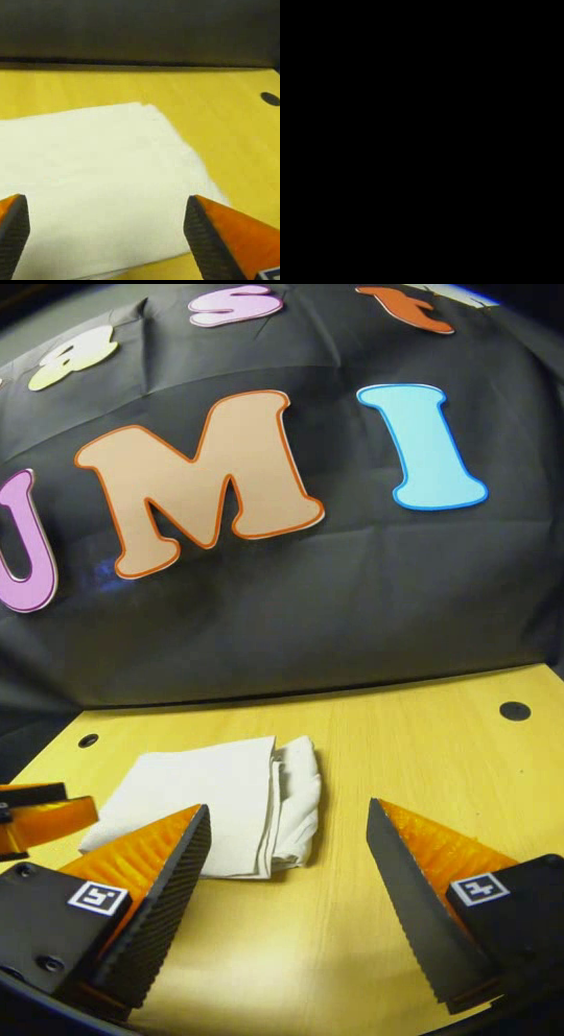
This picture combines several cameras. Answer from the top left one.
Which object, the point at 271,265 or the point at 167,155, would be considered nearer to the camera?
the point at 271,265

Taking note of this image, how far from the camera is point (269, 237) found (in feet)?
0.385

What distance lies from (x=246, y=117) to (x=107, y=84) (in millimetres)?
276

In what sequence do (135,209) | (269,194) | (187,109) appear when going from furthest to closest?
(187,109)
(269,194)
(135,209)

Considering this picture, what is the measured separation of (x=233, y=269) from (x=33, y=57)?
49.9 cm

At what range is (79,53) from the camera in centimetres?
50.9

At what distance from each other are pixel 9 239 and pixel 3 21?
41.0 cm

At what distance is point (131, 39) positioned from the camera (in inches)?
20.60

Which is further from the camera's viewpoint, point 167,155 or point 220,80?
point 220,80

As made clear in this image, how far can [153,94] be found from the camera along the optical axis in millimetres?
552

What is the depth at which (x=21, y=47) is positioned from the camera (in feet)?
1.498

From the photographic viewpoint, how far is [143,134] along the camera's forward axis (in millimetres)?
448

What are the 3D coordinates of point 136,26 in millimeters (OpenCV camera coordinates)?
(-4, -224, 507)

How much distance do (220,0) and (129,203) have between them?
450 mm

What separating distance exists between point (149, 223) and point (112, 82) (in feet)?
1.029

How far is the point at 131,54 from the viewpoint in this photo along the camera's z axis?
548mm

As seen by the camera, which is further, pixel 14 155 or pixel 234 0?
pixel 234 0

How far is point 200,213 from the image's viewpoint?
14.5 centimetres

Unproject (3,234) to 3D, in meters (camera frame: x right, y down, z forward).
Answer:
(-0.054, 0.048, 0.115)

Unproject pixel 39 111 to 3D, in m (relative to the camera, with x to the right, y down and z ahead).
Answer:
(-0.150, -0.045, 0.442)

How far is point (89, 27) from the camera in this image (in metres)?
0.475

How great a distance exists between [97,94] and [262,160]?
305mm

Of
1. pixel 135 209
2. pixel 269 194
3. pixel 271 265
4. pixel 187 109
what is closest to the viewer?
pixel 271 265
